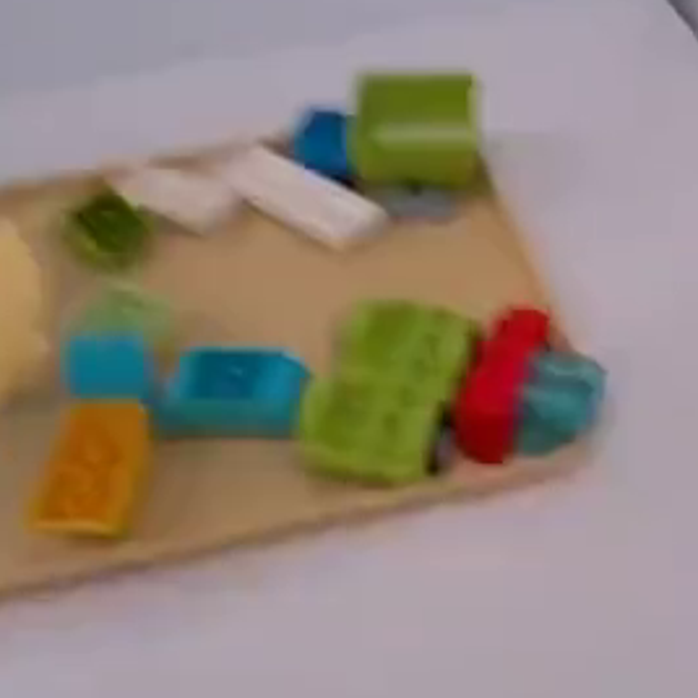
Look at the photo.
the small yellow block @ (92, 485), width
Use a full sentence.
The real width of the small yellow block @ (92, 485) is roughly 0.037 m.
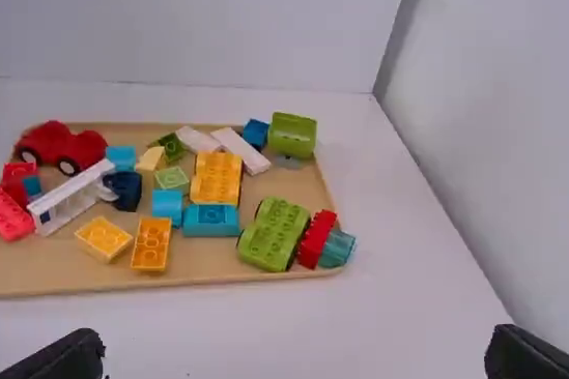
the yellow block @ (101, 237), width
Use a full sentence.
The real width of the yellow block @ (101, 237) is roughly 0.035 m.
